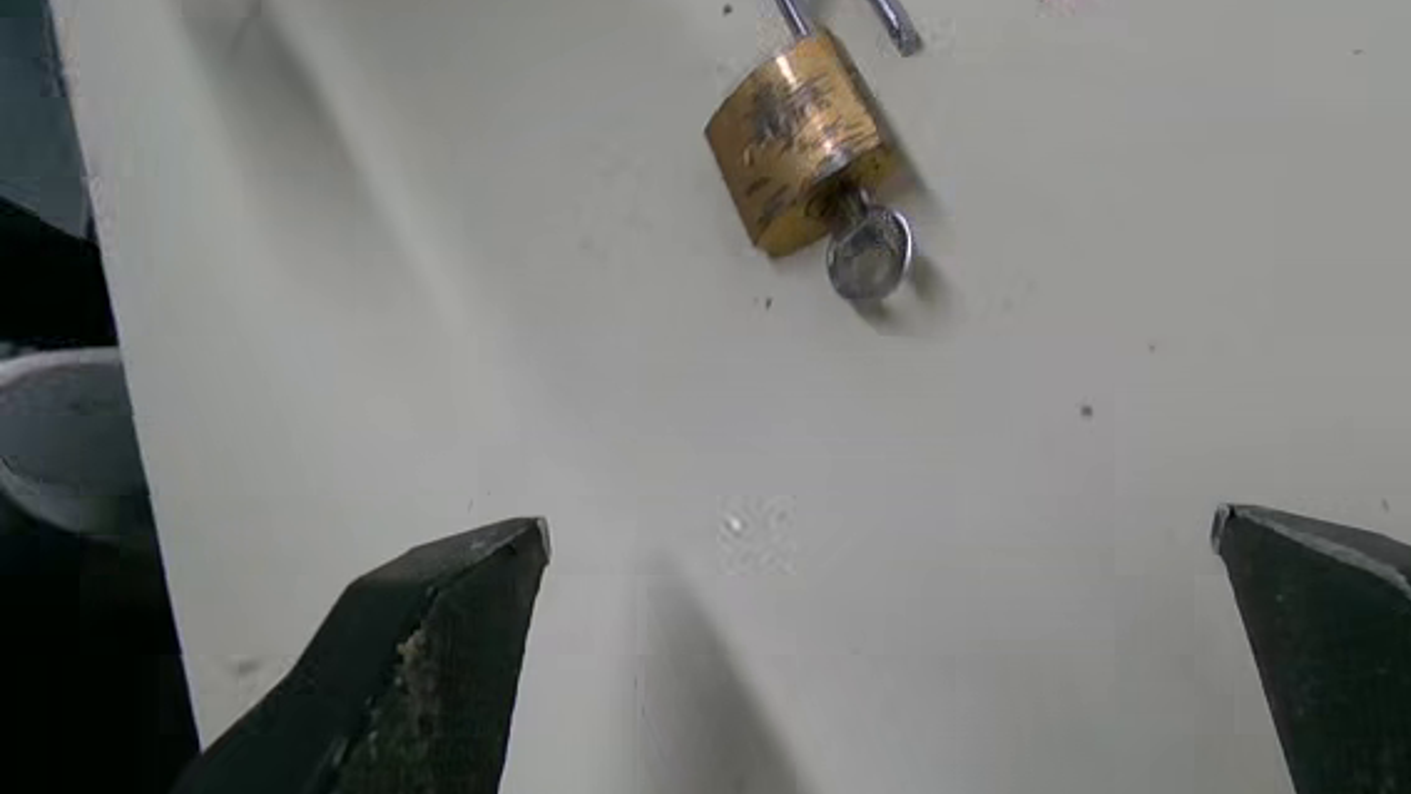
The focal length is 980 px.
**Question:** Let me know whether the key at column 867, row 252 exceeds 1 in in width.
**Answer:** no

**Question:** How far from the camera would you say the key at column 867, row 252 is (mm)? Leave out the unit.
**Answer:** 136

